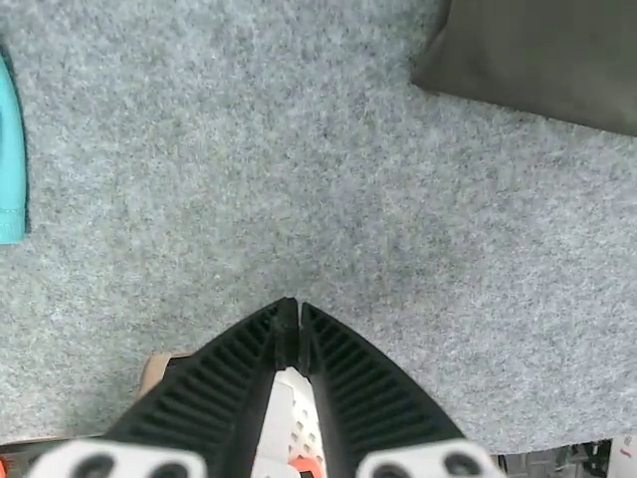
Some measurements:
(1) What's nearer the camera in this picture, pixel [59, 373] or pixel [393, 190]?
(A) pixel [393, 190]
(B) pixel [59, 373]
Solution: (A) pixel [393, 190]
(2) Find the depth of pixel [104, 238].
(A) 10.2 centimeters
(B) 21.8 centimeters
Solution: (B) 21.8 centimeters
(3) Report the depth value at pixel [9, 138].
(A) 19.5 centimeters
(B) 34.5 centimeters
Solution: (A) 19.5 centimeters
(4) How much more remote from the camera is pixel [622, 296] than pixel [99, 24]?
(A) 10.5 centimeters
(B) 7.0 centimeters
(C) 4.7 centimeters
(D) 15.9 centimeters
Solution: (C) 4.7 centimeters
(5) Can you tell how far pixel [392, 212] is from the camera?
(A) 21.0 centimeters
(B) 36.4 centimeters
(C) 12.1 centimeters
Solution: (A) 21.0 centimeters
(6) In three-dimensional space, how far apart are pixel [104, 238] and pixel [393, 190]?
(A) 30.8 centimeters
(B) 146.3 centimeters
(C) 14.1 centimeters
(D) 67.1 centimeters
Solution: (C) 14.1 centimeters
